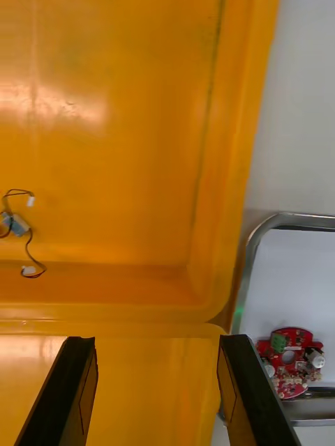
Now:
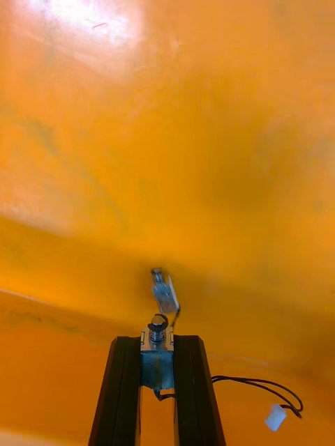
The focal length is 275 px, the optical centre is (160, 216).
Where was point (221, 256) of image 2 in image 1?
[44, 192]
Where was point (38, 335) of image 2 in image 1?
out of view
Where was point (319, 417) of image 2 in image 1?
[148, 282]
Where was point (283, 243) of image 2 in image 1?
[77, 174]
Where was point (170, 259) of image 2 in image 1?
[16, 203]
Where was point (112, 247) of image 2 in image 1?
out of view
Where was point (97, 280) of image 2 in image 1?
out of view
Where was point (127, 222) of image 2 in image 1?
out of view
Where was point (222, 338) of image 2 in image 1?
[76, 252]
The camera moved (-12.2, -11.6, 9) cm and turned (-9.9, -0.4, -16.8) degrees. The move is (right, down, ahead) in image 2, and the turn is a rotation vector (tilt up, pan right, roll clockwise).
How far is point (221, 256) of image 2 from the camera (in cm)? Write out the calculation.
Match in image 1: (44, 192)
Lens distortion: small
Corrected for the turn = (44, 192) rotated by (9.9, 0.4, 16.8) degrees = (61, 110)
Parallax in x = 61 - 221 = -160 px
Pixels from centre = 61 - 160 = -99 px
Depth = (focal length * move right - pixels from centre * move ahead) / parallax = (275 * (-12.2) - (-99) * 9) / (-160) = (-3355 - (-891)) / (-160) = -2464 / (-160) = 15.4 cm
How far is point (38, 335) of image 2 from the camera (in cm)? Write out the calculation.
Match in image 1: out of view, so can't triangulate
Depth by eye: about 15.1 cm
